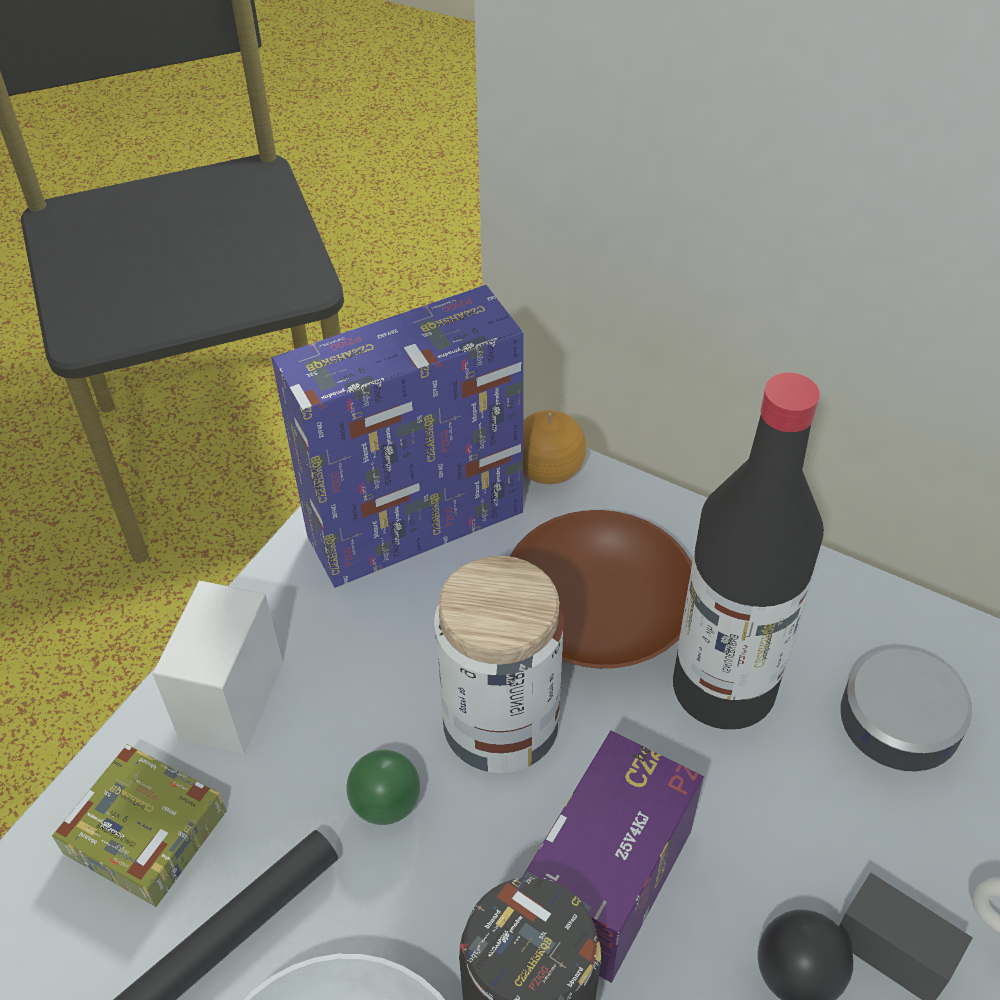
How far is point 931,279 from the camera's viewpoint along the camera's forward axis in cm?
95.5

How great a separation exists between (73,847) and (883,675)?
0.561m

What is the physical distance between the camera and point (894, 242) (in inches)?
37.41

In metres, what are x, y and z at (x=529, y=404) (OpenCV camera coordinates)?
(0.030, -0.098, 1.305)

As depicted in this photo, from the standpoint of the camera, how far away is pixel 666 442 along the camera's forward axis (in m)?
1.235

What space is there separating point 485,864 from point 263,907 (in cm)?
14.6

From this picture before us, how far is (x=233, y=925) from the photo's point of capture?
31.20 inches

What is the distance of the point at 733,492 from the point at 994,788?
12.11 inches

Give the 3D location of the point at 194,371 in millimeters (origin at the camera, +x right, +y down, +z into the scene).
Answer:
(-591, -249, 2454)

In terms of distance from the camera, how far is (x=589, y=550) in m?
1.002

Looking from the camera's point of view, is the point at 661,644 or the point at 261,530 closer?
the point at 661,644

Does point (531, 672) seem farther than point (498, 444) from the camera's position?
No

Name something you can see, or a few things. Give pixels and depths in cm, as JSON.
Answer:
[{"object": "box", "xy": [140, 824], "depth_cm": 83.3}, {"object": "block", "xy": [903, 938], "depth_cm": 76.4}]

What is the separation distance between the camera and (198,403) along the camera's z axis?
2.397 m

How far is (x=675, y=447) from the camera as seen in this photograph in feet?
4.045

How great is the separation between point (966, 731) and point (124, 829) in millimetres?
570

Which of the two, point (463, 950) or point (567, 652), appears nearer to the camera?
point (463, 950)

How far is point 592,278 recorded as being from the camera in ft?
3.732
